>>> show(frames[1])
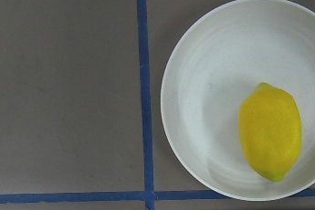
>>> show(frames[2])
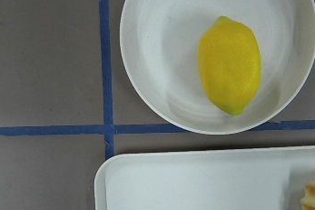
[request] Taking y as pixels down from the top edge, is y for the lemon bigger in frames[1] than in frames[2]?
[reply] Yes
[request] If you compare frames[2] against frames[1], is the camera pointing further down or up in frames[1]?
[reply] Up
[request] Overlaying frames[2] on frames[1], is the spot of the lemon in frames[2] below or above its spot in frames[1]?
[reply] Above
